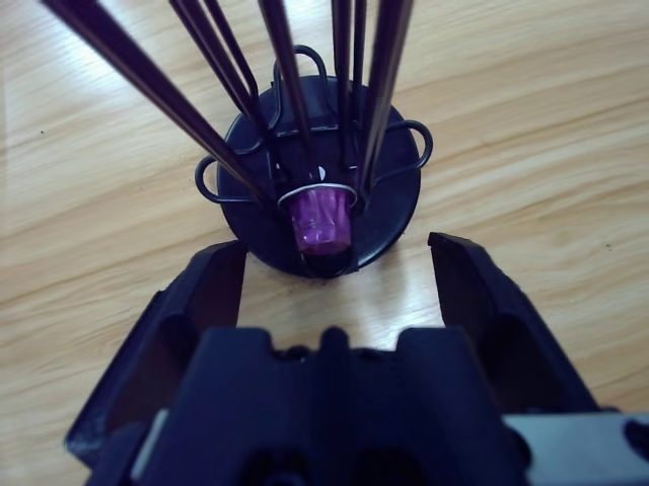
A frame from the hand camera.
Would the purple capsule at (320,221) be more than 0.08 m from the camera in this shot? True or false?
true
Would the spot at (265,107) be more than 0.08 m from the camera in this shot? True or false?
true
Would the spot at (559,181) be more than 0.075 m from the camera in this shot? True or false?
true
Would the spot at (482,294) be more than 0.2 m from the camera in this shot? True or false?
false
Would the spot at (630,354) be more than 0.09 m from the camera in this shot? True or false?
true
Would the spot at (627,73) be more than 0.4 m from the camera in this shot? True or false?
false
